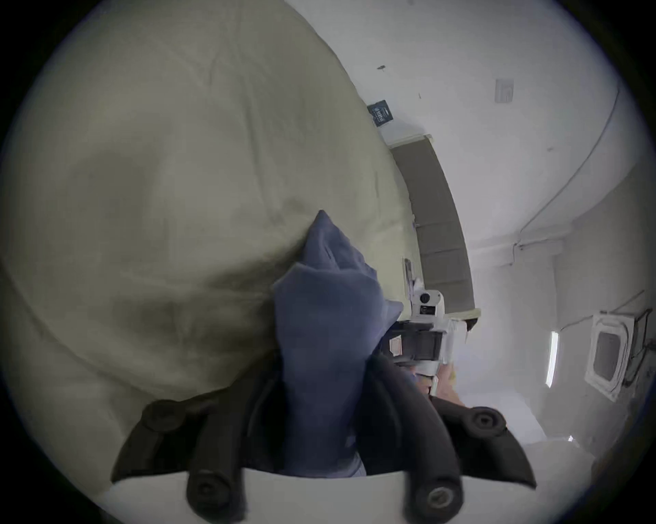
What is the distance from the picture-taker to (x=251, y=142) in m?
0.093

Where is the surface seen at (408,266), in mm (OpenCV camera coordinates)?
(299, 15, 685)

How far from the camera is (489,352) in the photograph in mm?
2275

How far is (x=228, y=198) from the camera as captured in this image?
0.079 meters

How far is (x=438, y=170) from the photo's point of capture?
3.174ft

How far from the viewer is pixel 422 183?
3.289 feet

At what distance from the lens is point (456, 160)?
1.251 metres

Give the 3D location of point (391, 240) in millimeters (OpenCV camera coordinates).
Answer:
(156, -57, 468)

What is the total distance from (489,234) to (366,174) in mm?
2867

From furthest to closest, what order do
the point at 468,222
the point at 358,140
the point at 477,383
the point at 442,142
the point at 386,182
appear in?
the point at 477,383 > the point at 468,222 > the point at 442,142 > the point at 386,182 > the point at 358,140

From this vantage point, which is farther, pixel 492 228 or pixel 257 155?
pixel 492 228

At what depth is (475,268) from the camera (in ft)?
8.333

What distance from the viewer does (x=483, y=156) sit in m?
1.158

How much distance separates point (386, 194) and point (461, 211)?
1.931 metres

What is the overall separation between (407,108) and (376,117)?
21.0 cm

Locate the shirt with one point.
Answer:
(320, 311)

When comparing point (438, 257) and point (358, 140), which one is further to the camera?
point (438, 257)

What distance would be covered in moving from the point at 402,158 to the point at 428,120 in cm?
35.1
